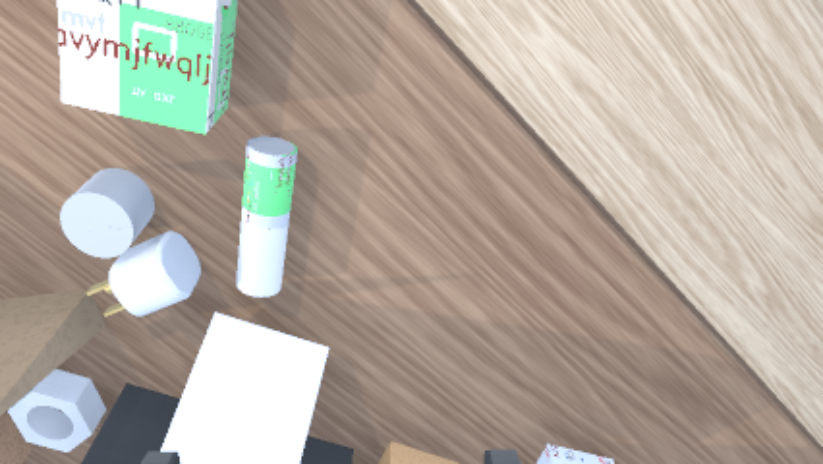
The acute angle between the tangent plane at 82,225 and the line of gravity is 90 deg.
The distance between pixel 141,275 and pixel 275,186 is 7.1 centimetres.
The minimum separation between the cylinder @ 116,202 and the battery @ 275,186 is 4.2 centimetres.
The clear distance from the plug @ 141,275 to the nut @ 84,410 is 6.6 centimetres.
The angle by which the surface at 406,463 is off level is 90 deg.
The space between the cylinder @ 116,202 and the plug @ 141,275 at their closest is 0.4 centimetres.
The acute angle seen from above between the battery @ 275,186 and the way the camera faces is 11 deg.
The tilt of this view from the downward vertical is 27 deg.
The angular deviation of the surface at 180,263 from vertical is 0 deg.
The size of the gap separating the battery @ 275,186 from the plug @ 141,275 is 1.8 centimetres.
